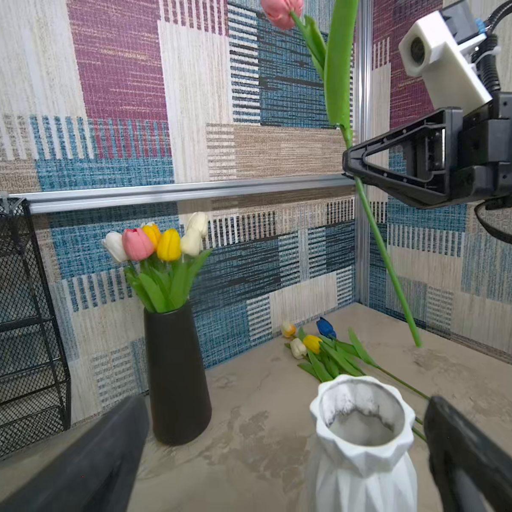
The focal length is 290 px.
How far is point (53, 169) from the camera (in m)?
0.470
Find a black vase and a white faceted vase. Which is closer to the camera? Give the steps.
Black vase: at (177, 382), depth ≈ 44.9 cm
White faceted vase: at (359, 468), depth ≈ 17.4 cm
Depths: 17.4 < 44.9
Closer: white faceted vase
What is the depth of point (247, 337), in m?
0.748
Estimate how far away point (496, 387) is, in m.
0.552
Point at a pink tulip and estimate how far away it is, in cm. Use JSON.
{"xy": [138, 246], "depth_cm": 39.5}
